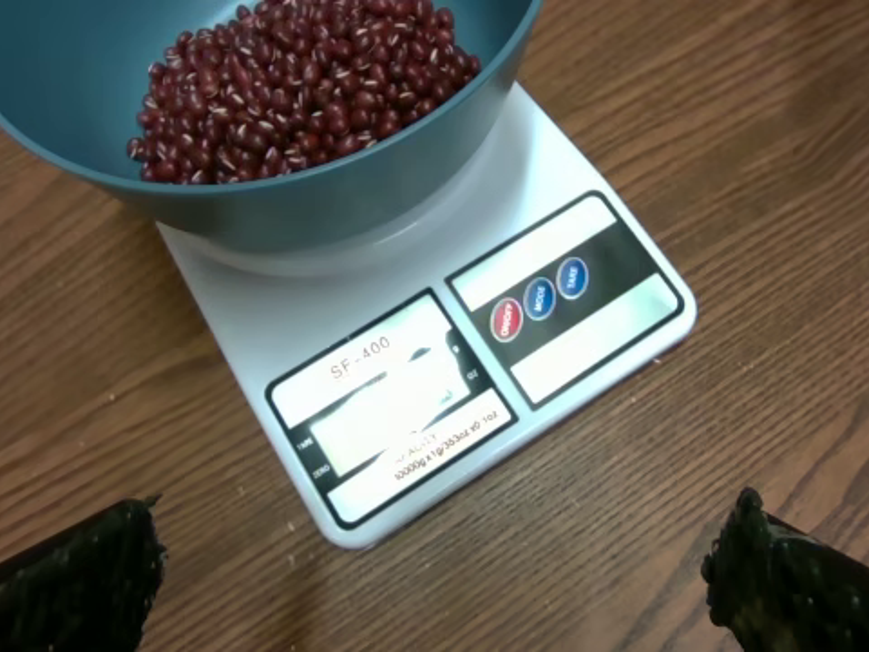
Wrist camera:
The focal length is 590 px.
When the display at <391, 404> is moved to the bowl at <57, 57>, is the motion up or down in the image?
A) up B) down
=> A) up
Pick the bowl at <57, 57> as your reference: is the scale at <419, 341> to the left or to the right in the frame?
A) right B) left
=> A) right
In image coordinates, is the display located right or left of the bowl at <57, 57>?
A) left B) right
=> B) right
